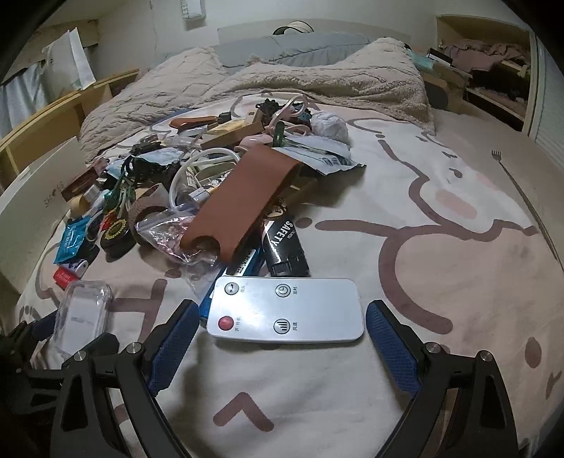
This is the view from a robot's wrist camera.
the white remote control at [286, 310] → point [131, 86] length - 103 centimetres.
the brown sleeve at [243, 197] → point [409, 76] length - 52 centimetres.
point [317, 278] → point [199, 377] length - 9 centimetres.
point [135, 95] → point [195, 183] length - 74 centimetres.
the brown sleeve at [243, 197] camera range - 15 centimetres.
